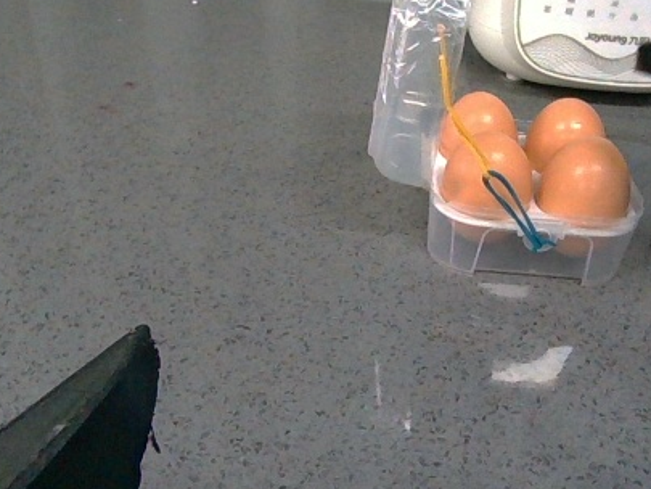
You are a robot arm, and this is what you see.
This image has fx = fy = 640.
box visible?
=> yes
